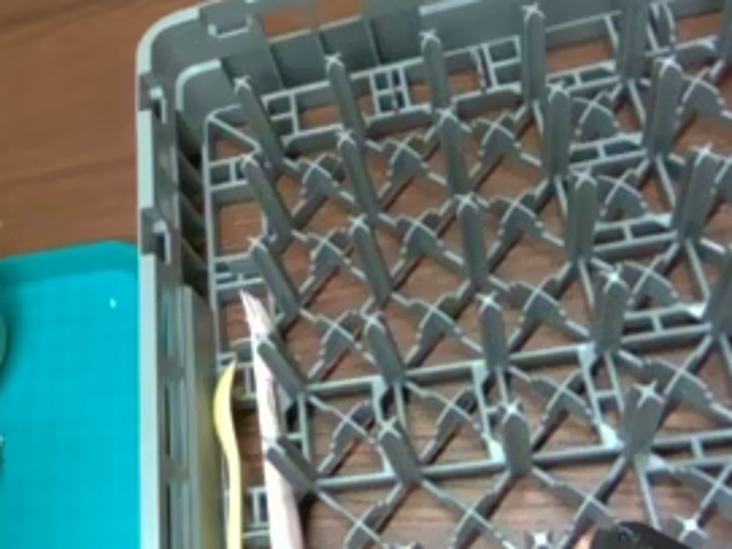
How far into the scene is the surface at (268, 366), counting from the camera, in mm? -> ~466 millimetres
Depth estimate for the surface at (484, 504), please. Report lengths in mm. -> ~452 millimetres
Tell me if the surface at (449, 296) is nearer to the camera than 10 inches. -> No
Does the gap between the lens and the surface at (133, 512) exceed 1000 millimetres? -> No
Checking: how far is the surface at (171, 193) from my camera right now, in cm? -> ~49.0 centimetres
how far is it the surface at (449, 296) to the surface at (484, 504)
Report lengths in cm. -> ~11.0 centimetres
